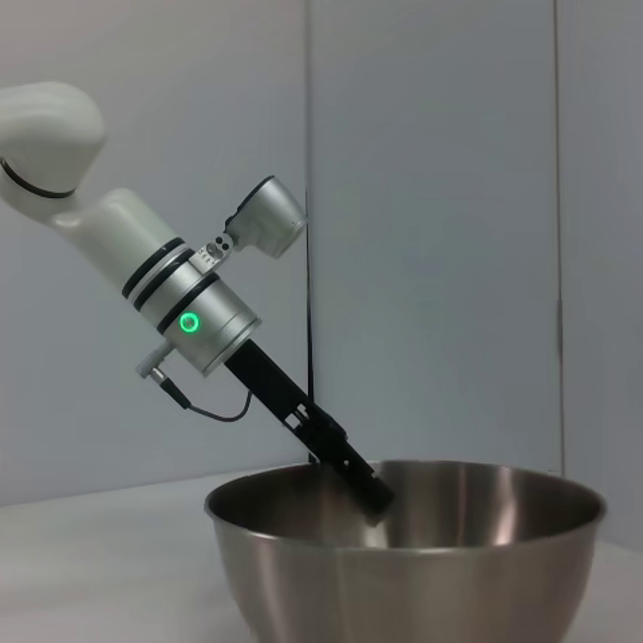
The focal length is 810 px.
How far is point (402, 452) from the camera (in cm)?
89.1
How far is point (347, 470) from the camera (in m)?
0.552
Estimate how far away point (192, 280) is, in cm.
54.3
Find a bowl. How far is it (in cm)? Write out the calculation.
Pixel: (478, 556)
Edges: (221, 551), (592, 551)
Size in pixels = 592 - 221 = 371 px
Real size ≈ 19.6 cm
Distance = focal length × real size / size in pixels = 810 × 19.6 / 371 = 42.8 cm
